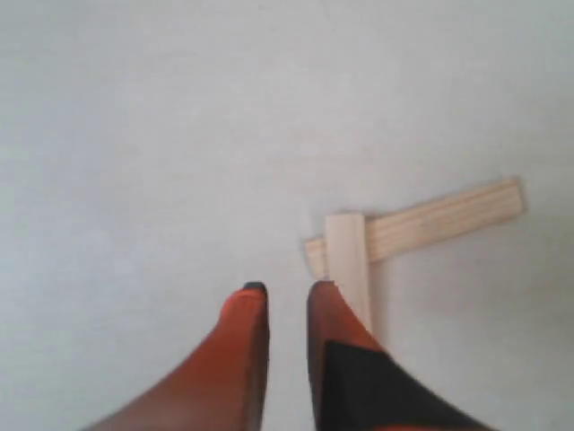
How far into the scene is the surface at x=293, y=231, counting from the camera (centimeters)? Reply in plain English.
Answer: I'd estimate 22.2 centimetres.
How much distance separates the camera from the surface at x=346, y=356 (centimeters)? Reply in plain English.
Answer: Maybe 8.0 centimetres.
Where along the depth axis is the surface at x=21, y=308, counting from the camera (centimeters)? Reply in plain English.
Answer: Depth: 20.9 centimetres.
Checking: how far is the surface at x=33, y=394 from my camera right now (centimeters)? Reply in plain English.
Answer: Roughly 20.9 centimetres from the viewpoint.
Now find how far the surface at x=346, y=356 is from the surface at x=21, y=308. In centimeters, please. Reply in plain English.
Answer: 18.8 centimetres or so.
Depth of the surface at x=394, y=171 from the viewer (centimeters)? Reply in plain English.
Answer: The camera is 22.8 centimetres from the surface at x=394, y=171.
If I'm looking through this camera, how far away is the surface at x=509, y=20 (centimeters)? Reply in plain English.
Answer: Looks like 23.7 centimetres.
